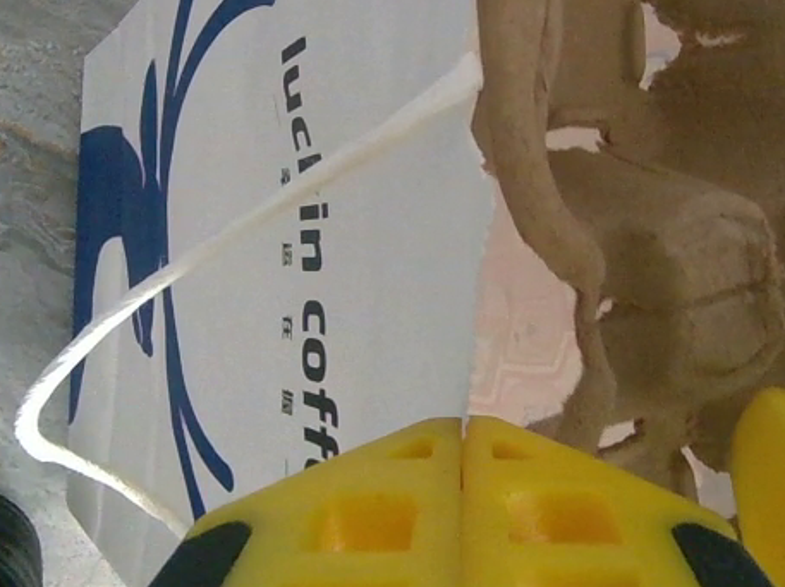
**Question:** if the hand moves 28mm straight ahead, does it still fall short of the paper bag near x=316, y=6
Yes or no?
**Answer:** Yes

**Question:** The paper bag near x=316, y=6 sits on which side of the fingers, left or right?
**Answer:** Left

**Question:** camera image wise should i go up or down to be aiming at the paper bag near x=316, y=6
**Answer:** Up

